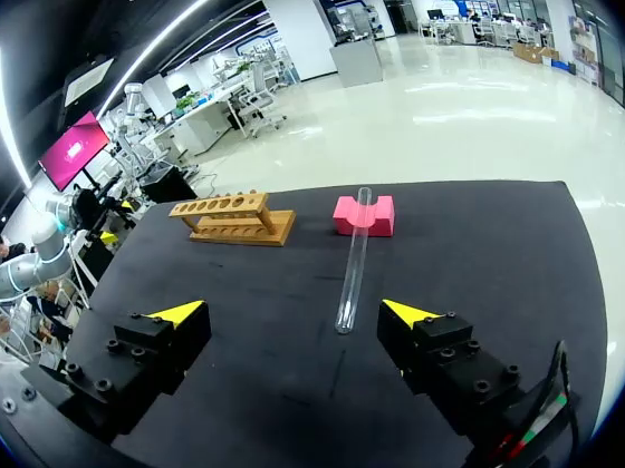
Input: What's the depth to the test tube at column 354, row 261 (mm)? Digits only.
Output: 298
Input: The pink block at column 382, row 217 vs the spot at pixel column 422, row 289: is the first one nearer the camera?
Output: nope
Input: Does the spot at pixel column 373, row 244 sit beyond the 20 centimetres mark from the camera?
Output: yep
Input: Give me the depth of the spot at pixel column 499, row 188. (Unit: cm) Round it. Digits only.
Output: 29
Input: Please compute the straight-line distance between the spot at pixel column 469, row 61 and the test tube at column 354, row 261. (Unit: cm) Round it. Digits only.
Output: 486
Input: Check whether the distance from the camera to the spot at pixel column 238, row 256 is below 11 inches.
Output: nope
